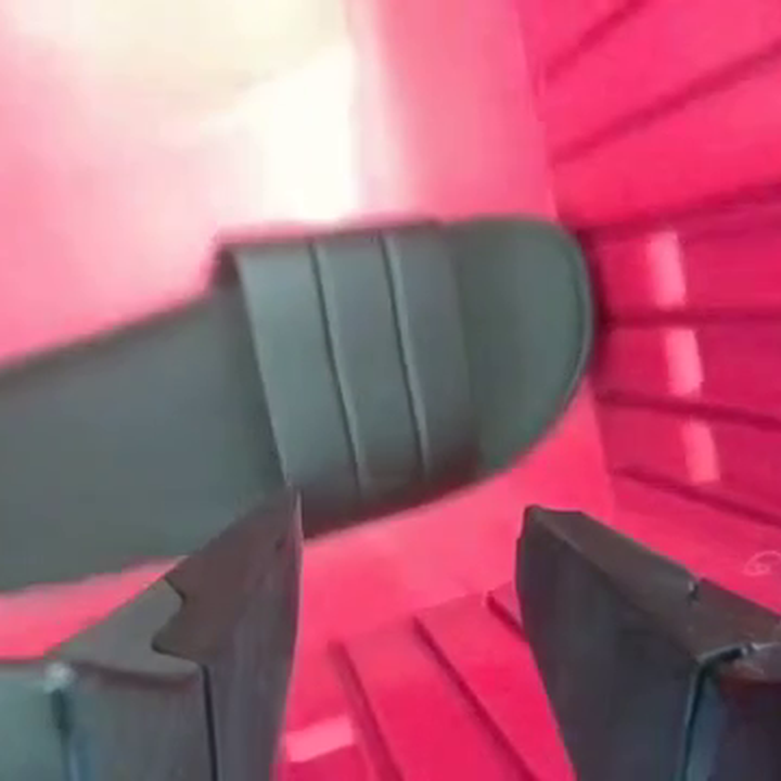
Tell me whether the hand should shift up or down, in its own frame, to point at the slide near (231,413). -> Down.
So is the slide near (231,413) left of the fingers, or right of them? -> Left.
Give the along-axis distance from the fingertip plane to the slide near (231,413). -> 13.9 cm.
